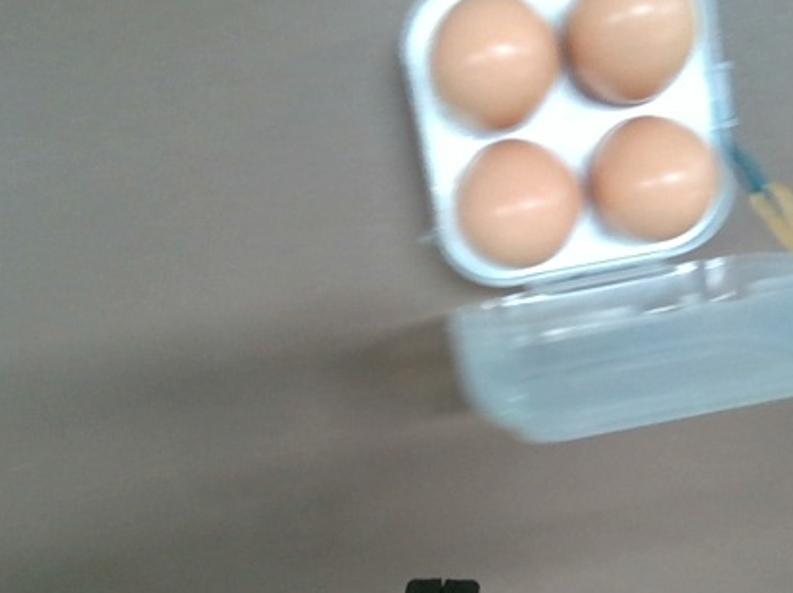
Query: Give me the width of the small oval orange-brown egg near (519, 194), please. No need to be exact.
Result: 4 centimeters.
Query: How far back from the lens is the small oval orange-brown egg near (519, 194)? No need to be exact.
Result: 23 centimeters.
